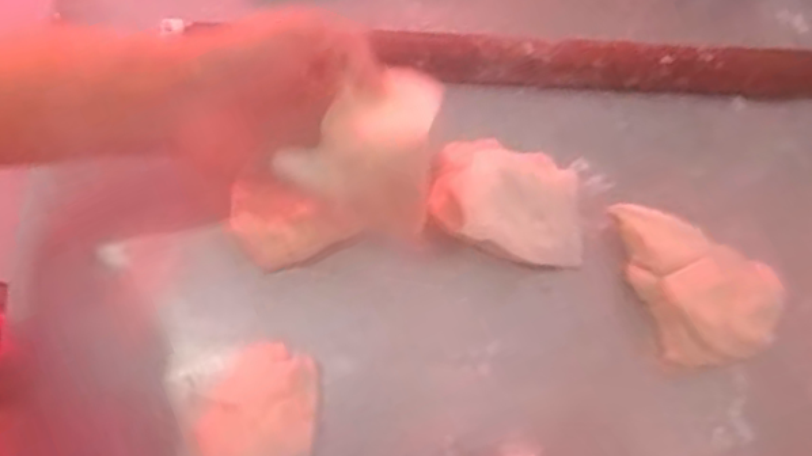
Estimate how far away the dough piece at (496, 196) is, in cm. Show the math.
Edges: (428, 204), (580, 204)
Real size ≈ 9.6 cm
Apparent size = 580 - 428 = 152 px
Focal length ≈ 830 px
Depth = focal length × real size / apparent size = 830 × 9.6 / 152 = 52.4 cm
